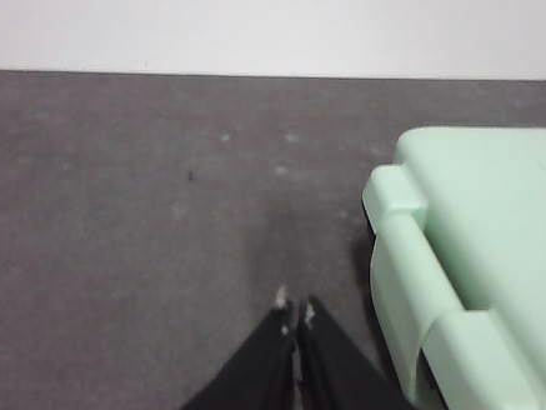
* **the spot at [40, 59] depth value:** 681 mm.
* **the spot at [174, 236] depth value:** 394 mm.
* **the spot at [296, 376] depth value:** 111 mm.
* **the spot at [228, 35] depth value:** 686 mm.
* **the spot at [128, 113] depth value:** 583 mm.
* **the spot at [129, 365] depth value:** 294 mm.
* **range to the spot at [40, 40]:** 671 mm.
* **direct distance the spot at [129, 365]–the spot at [174, 236]:** 116 mm.
